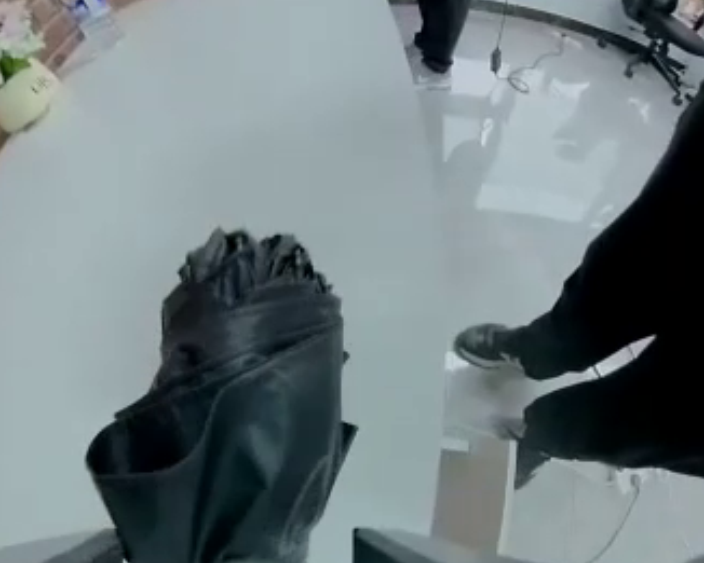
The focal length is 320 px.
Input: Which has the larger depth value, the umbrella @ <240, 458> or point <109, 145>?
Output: point <109, 145>
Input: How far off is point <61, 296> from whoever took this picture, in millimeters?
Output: 210 mm
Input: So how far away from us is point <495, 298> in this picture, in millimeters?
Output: 1097 mm
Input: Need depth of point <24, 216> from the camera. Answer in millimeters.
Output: 262 mm
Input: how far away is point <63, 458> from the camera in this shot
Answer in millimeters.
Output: 144 mm
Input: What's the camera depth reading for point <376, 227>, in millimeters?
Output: 241 mm
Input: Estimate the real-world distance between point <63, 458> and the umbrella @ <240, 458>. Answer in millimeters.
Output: 216 mm
